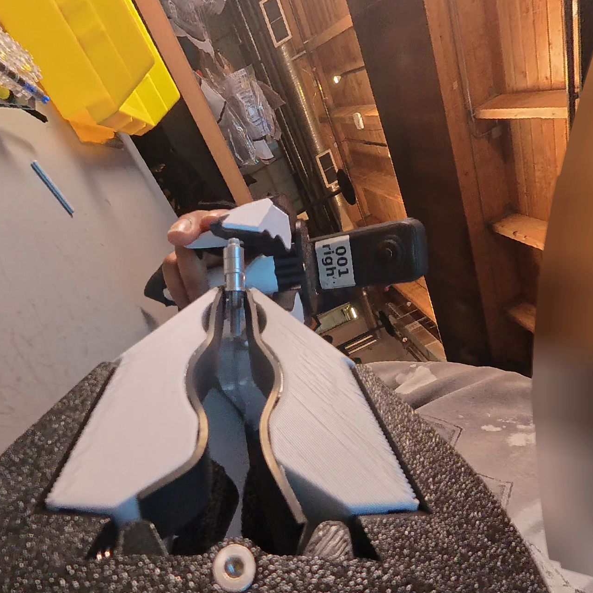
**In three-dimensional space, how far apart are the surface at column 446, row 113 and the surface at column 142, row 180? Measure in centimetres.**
About 402.2 centimetres.

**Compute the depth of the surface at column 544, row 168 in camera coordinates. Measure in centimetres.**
About 398.9 centimetres.

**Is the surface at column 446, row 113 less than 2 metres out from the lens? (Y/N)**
N.

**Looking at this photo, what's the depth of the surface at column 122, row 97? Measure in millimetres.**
About 333 millimetres.

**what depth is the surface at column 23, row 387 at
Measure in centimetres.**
About 13.7 centimetres.

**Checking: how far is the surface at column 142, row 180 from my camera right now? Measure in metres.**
About 0.547 metres.

